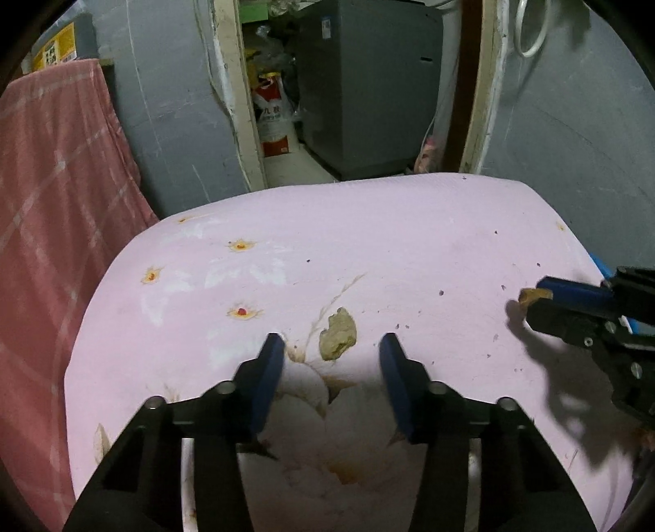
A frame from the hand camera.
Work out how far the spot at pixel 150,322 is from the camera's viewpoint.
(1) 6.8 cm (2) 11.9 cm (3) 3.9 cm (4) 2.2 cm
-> (2)
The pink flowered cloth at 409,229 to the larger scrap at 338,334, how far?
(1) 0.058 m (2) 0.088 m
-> (2)
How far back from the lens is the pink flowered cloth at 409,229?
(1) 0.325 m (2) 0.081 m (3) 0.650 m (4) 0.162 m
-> (4)
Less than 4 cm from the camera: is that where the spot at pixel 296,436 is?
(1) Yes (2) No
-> (2)
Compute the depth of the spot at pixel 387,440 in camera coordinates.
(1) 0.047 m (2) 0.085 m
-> (2)
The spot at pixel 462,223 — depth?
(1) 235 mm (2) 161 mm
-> (2)
